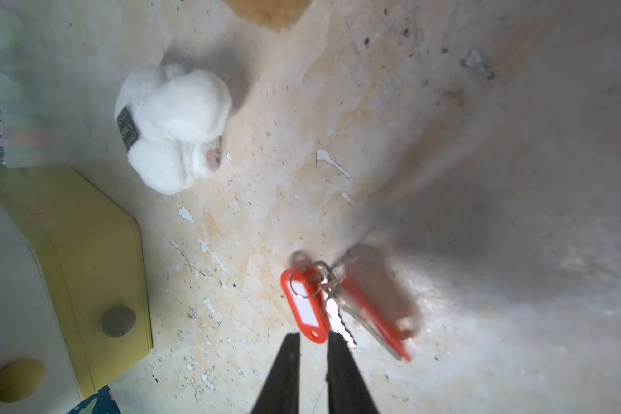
Given the red-tagged key located at (306, 305), is the white plush located at (179, 103) left or right of it in the image? Answer: left
Is it left or right that the grey knob located at (120, 317) needs to move in order to be horizontally centred in the image? Answer: right
Which way does the white plush located at (179, 103) need to move relative to the camera to reach the grey knob located at (120, 317), farther or closer? Answer: farther
To get the grey knob located at (120, 317) to the white plush located at (179, 103), which way does it have to go in the frame: down or up? Answer: up
To get the red-tagged key located at (306, 305) over to the grey knob located at (120, 317), would it have to move closer to the camera or farther from the camera? Answer: farther
Does the red-tagged key located at (306, 305) need to move down or up in the image so that it reaches the white plush located at (179, 103)? Answer: up
